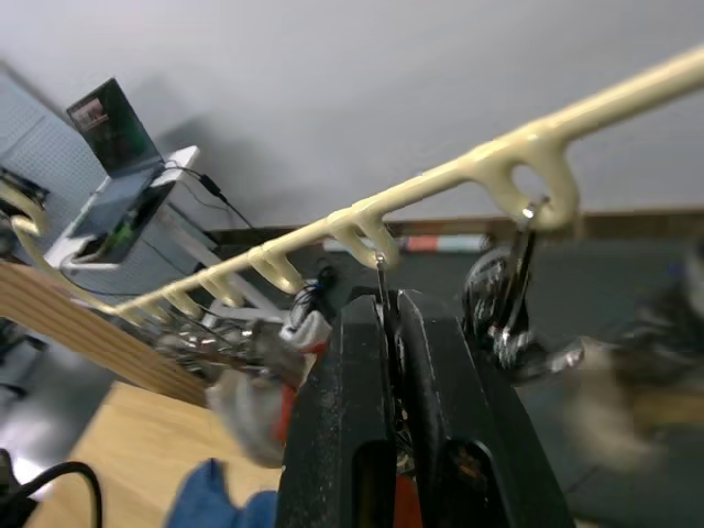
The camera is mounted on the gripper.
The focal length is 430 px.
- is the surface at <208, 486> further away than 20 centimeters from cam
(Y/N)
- Y
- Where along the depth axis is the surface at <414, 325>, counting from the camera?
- About 8.0 centimeters
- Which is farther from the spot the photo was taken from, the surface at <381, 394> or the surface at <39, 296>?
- The surface at <39, 296>
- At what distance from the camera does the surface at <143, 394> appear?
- About 57.2 centimeters
